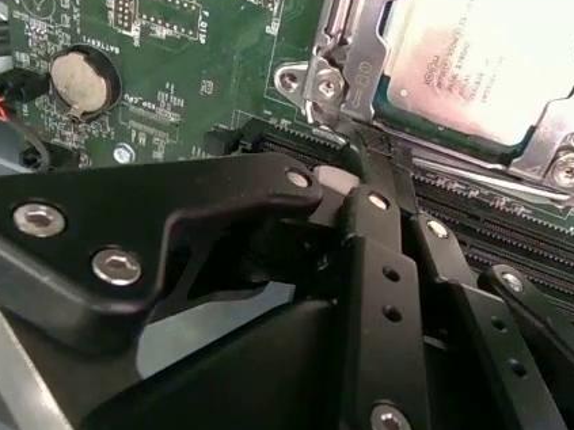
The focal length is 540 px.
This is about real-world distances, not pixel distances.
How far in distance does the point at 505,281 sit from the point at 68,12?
15.0cm

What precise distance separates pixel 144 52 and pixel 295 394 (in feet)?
0.431

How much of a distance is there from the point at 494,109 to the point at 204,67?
86 millimetres

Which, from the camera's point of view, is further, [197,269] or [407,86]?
[407,86]

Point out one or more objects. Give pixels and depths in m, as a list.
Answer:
- small square silver-grey cpu (495,40): 0.124 m
- thin silvery metal cpu cover (369,45): 0.137 m

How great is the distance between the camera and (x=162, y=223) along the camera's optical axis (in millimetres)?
82

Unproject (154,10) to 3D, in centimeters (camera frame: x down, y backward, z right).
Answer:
(-6.1, -16.0, -3.9)

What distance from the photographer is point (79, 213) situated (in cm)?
7.7

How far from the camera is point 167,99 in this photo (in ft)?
0.576

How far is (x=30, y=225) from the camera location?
2.82 inches

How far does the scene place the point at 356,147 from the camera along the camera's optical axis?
14.8 centimetres

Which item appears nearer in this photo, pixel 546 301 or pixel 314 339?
pixel 314 339

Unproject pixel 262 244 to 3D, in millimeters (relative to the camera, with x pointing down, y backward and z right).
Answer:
(6, -106, -5)

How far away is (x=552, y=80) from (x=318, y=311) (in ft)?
0.285

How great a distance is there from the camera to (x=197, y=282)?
0.335 feet

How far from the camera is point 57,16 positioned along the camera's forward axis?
17.3 centimetres

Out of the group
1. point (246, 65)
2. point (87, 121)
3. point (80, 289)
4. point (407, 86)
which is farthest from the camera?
point (87, 121)

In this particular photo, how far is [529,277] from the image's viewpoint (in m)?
0.163
